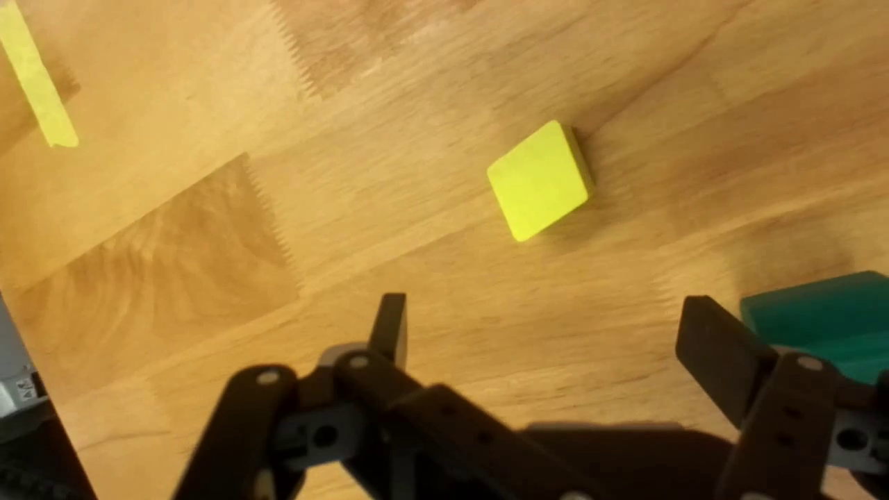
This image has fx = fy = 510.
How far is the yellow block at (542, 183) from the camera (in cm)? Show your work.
Physical size ≈ 2.8 cm
Edge pixels: (517, 145), (563, 215)
Size in pixels = √((563 − 517)² + (215 − 145)²) = 84 px
Depth = focal length × physical size ÷ size in pixels = 510 × 2.8 ÷ 84 = 17.0 cm
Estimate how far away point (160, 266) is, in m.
0.286
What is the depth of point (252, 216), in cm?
25.6
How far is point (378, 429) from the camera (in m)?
0.101
